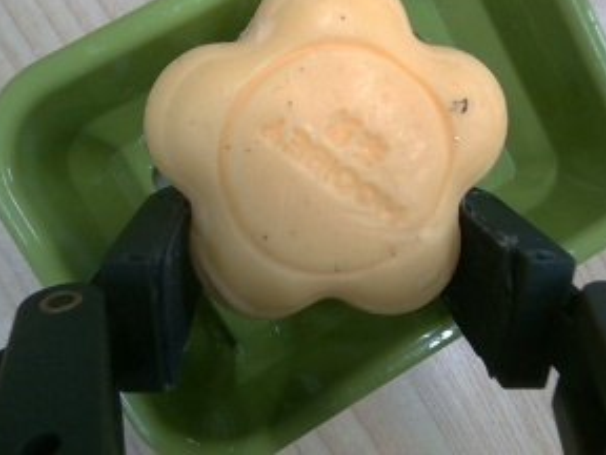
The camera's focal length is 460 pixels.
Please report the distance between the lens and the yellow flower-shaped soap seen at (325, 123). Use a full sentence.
The distance from the camera to the yellow flower-shaped soap seen at (325, 123) is 6.5 cm.
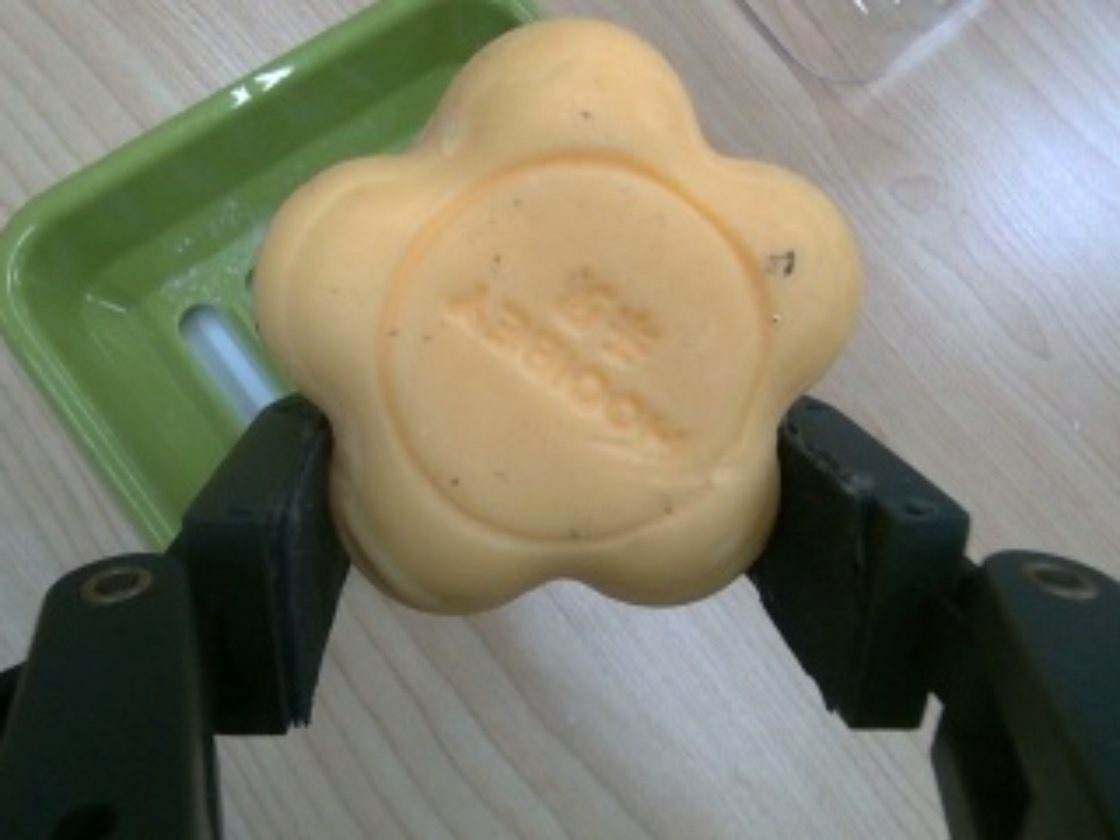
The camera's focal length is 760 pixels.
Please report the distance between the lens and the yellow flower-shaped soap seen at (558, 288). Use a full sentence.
The distance from the camera to the yellow flower-shaped soap seen at (558, 288) is 6.6 cm.
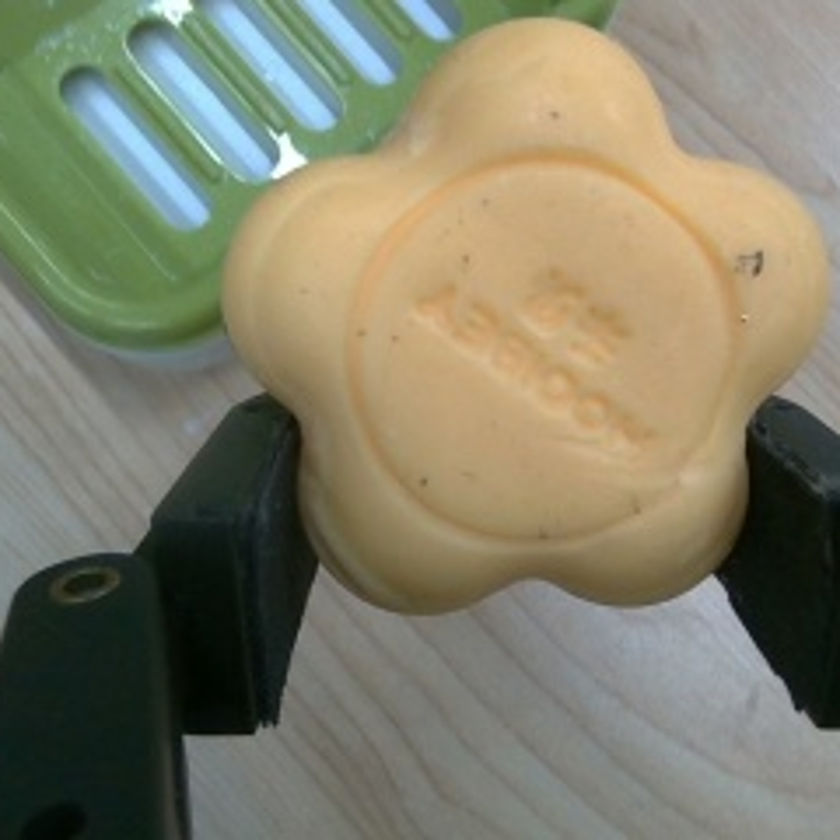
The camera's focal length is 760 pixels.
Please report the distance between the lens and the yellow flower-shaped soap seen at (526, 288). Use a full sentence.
The distance from the camera to the yellow flower-shaped soap seen at (526, 288) is 6.6 cm.
